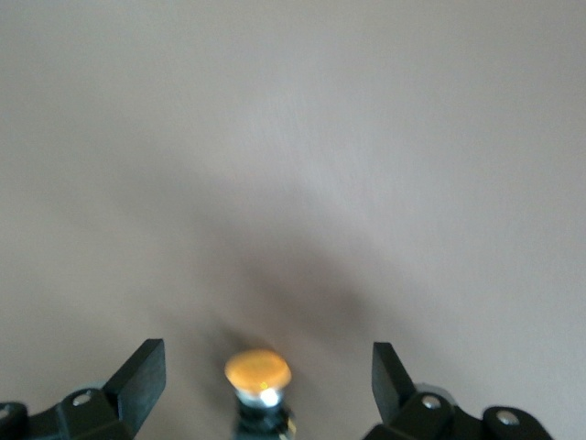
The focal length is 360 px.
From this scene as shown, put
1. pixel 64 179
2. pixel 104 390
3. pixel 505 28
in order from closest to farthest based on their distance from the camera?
pixel 104 390, pixel 505 28, pixel 64 179

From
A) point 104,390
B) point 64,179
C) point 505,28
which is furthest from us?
point 64,179

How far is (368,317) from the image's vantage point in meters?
0.24

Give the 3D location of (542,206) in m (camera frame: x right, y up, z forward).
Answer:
(0.158, 0.009, 0.225)

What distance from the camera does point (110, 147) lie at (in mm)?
244

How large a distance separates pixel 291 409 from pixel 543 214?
211 millimetres

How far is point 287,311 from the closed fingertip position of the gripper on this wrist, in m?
0.08

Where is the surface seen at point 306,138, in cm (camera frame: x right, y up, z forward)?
(0.7, 5.4, 23.4)

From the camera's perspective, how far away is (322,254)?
0.775ft

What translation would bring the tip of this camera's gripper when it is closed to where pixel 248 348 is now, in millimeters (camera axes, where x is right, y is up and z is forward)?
(-21, -28, 79)

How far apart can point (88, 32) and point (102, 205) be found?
0.392ft

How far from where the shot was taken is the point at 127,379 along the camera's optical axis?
118 millimetres

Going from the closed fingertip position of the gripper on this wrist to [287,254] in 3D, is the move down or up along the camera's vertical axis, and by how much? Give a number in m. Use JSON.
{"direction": "up", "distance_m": 0.038}

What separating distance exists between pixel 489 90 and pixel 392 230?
4.27 inches

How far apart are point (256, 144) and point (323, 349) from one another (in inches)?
5.72

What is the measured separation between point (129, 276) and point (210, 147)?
10.6 centimetres

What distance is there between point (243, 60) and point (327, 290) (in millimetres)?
163

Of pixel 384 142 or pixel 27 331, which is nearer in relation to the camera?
pixel 384 142

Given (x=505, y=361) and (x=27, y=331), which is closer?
(x=505, y=361)

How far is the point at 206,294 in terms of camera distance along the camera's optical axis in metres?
0.24

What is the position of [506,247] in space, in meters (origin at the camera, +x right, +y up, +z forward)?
(0.137, -0.017, 0.228)

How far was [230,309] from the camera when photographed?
0.24 metres

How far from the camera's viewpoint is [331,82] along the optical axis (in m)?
0.23

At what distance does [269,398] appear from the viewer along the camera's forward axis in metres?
0.22

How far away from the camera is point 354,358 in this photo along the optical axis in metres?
0.24

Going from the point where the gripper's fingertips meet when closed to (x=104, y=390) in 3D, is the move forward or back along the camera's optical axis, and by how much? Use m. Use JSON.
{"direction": "back", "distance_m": 0.050}

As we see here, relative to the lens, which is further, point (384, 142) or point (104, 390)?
point (384, 142)
